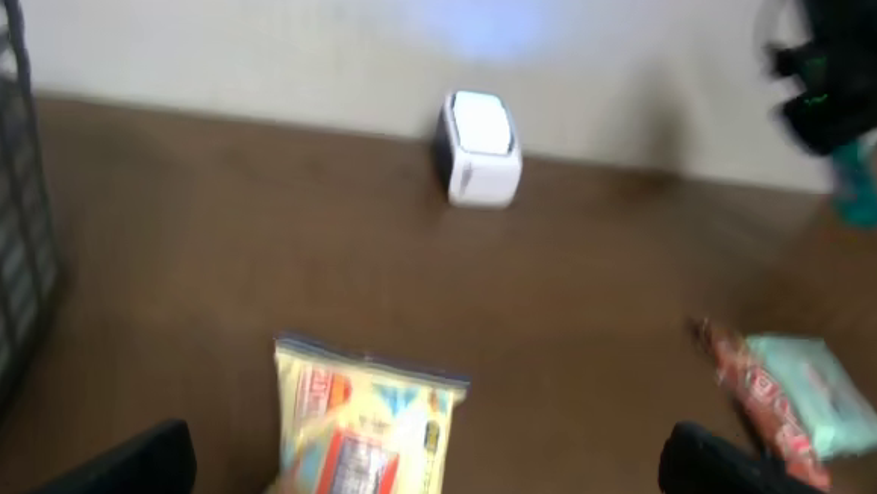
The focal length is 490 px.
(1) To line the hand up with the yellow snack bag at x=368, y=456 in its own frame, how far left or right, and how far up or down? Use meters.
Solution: 0.032 m left, then 0.146 m down
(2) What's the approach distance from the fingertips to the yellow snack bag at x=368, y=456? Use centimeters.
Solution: 13.5 cm
